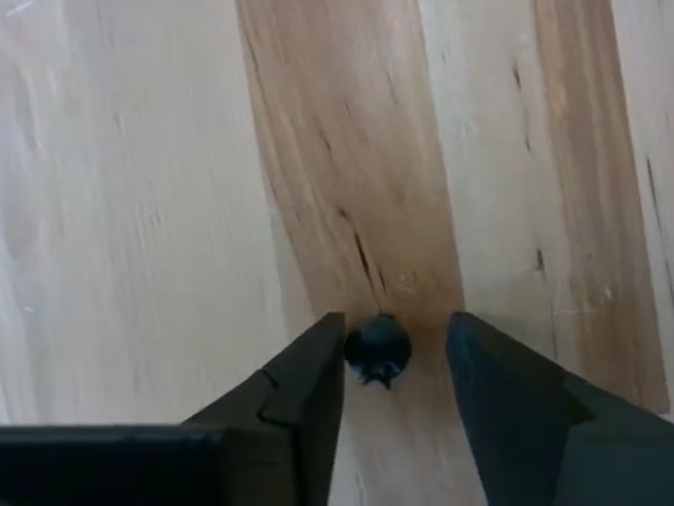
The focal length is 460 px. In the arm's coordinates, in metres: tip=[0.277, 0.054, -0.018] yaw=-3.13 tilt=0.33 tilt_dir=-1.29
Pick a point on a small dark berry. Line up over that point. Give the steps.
Small dark berry: pixel (378, 349)
Where the gripper would land: (406, 337)
Offset right in the image: about -0.006 m
Offset up in the image: about -0.001 m
Image right, in the arm's axes = (cos(yaw), sin(yaw)) = (cos(-3.13), sin(-3.13)) = (-1.000, -0.012)
Image up, in the arm's axes = (-sin(yaw), cos(yaw)) = (0.012, -1.000)
Move = offset right * image right + offset up * image up = -0.006 * (-1.000, -0.012) + (-0.001) * (0.012, -1.000) = (0.006, 0.001) m
Goal = tip + move = (0.277, 0.054) + (0.006, 0.001) = (0.283, 0.055) m
Distance to move = sqrt(0.006^2 + 0.001^2) = 0.006 m
Lined up before moving (within 0.02 m)? 0.006 < 0.02, so yes
